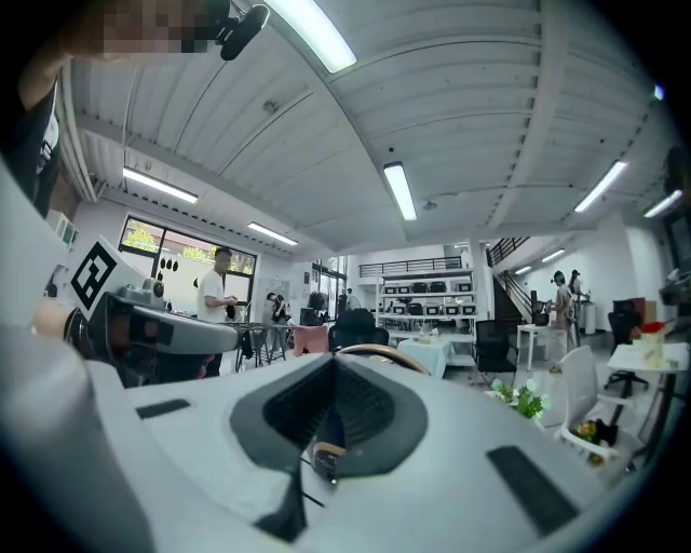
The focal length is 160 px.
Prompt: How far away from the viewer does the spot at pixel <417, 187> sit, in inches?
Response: It's 81.2 inches away.

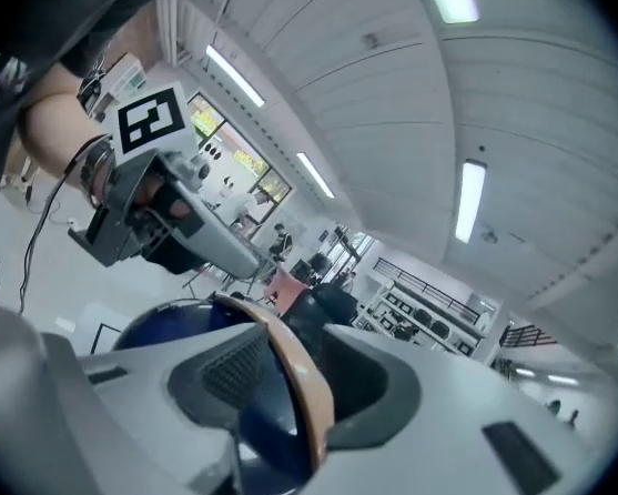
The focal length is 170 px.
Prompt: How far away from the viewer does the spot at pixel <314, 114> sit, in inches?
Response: It's 79.9 inches away.

